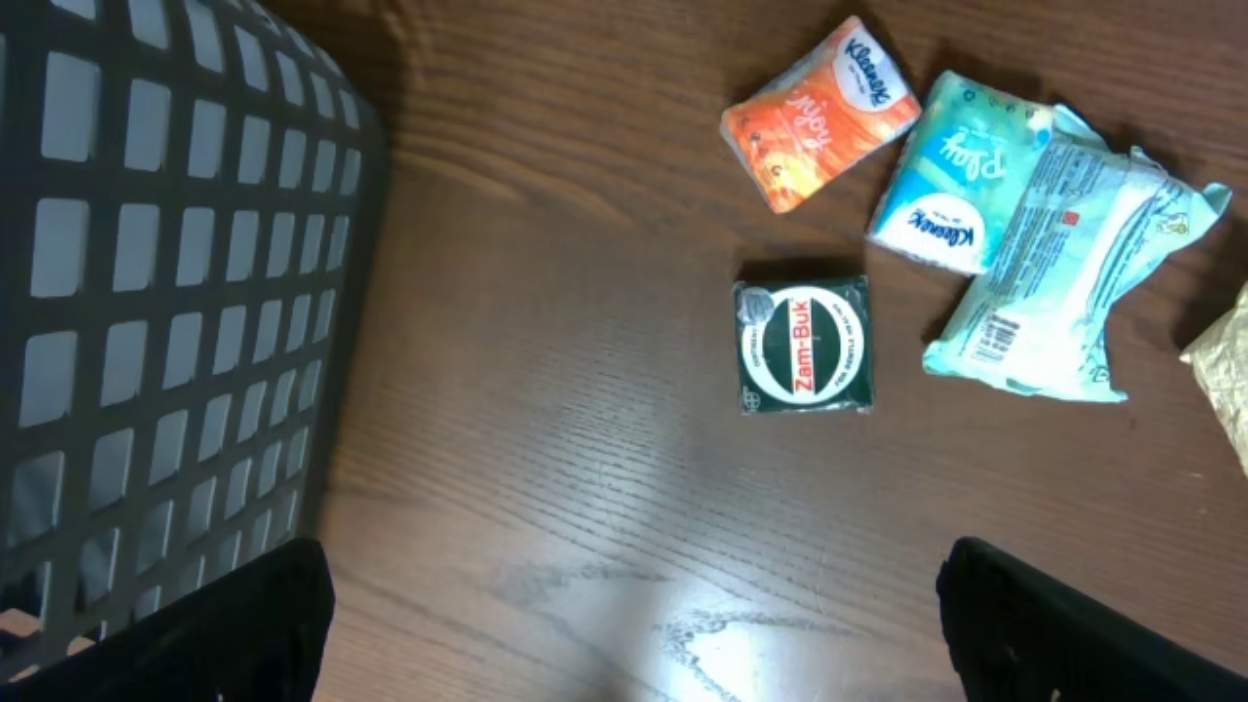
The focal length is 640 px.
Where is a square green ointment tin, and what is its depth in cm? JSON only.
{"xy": [804, 320], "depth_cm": 29.4}
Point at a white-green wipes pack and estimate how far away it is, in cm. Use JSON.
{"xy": [1106, 213], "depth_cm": 25.5}
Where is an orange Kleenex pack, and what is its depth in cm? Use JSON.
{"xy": [839, 106], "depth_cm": 26.9}
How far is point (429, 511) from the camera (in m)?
0.369
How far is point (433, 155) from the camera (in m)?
0.337
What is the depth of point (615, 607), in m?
0.358
